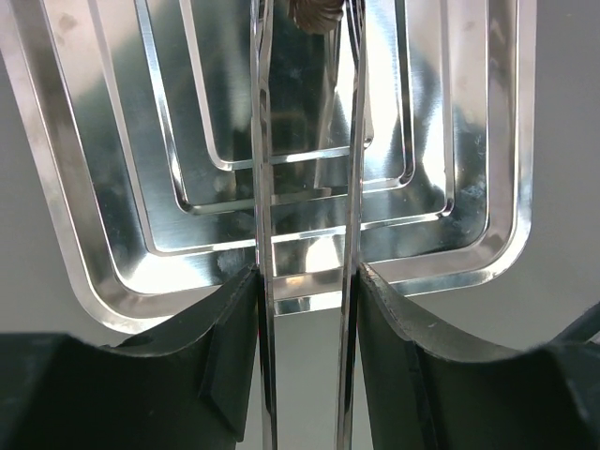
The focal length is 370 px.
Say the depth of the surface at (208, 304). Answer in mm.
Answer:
101
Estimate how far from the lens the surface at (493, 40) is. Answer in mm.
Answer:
190
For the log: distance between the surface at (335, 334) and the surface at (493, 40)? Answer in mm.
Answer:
187
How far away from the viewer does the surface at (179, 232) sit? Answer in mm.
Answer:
204
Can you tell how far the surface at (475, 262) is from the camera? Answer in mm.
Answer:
215
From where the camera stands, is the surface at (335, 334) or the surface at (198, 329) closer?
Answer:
surface at (198, 329)
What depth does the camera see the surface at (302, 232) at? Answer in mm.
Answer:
209
